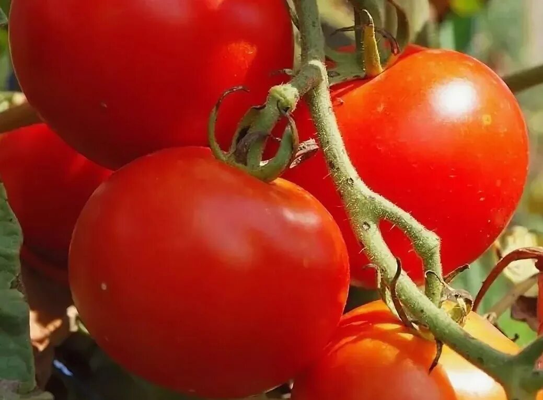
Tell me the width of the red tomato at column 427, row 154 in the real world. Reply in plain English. A grasp on the red tomato at column 427, row 154 requires a jaw opening of about 0.065 metres.
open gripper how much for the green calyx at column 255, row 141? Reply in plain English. The estimated width of the green calyx at column 255, row 141 is 0.022 metres.
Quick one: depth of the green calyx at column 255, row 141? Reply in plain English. The green calyx at column 255, row 141 lies at roughly 0.276 metres from the camera.
